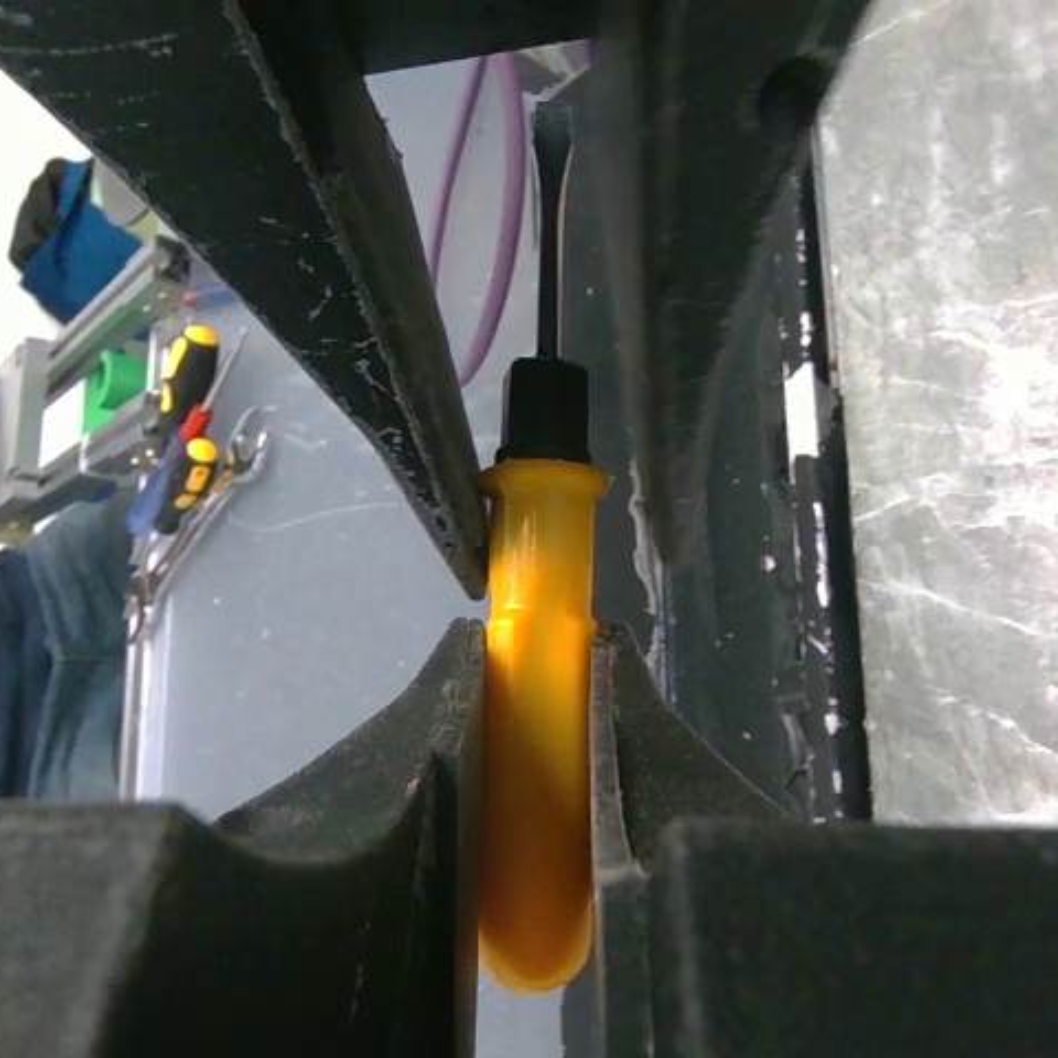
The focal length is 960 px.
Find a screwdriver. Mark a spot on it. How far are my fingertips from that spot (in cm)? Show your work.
Where the fingertips would meet: at (546, 645), depth ≈ 14.9 cm
Screwdriver: at (543, 483), depth ≈ 13.3 cm
Ahead = object depth − fingertip depth = 13.3 − 14.9 = -1.6 cm
Right of the fingertips ≈ 0.0 cm
Down from the fingertips ≈ -2.4 cm
Straight-line distance = √(ahead² + right² + down²) = √((-1.6)² + 0.0² + (-2.4)²) = 2.9 cm
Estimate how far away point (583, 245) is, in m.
0.377
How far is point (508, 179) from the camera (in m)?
0.424
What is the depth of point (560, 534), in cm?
13.3
